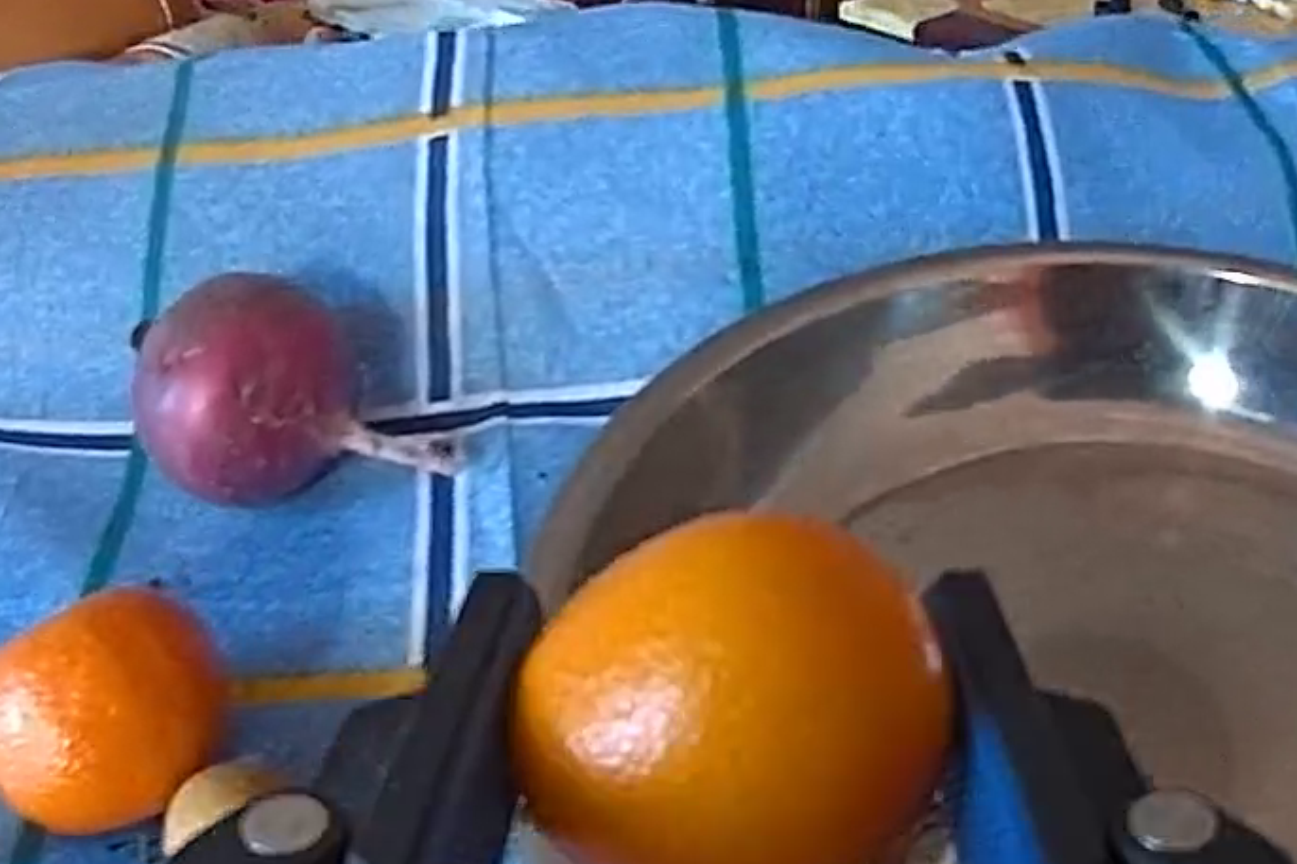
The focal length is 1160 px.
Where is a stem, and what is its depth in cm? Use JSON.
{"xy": [396, 447], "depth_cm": 24.5}
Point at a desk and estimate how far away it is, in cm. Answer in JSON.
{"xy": [6, 233], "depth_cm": 27.5}
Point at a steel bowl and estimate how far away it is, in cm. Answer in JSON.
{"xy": [857, 384], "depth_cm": 25.1}
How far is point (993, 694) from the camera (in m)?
0.09
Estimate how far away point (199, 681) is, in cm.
17.1
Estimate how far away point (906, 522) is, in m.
0.24
